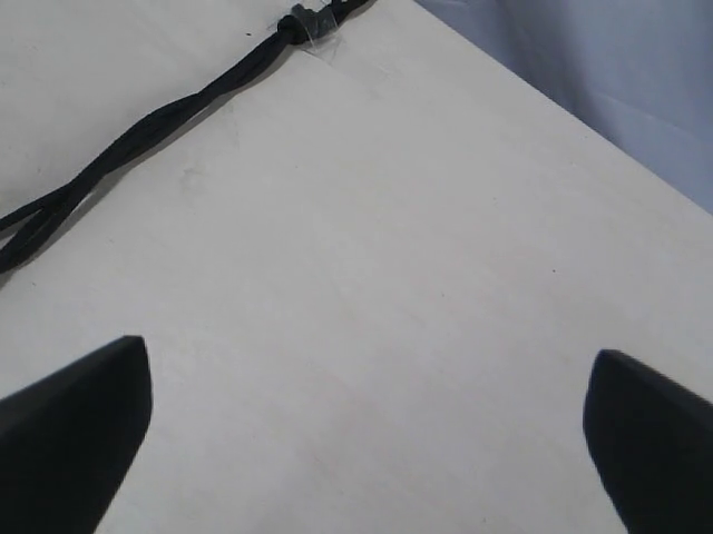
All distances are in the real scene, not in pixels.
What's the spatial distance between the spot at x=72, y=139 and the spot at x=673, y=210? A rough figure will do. 476 mm
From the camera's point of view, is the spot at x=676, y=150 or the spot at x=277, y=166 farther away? The spot at x=676, y=150
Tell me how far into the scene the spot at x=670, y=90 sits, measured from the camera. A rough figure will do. 738 mm
